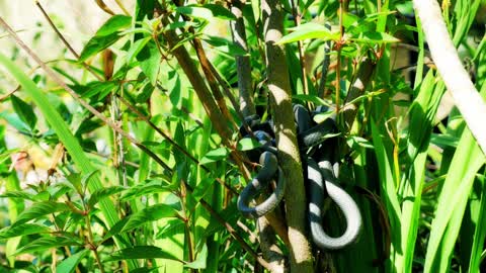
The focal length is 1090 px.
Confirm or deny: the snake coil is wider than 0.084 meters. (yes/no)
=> yes
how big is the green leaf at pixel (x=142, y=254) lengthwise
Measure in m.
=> ~0.12 meters
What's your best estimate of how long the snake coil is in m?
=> ~0.24 meters
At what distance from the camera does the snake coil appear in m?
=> ~1.68 meters
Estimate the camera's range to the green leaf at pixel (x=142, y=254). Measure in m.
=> ~1.72 meters
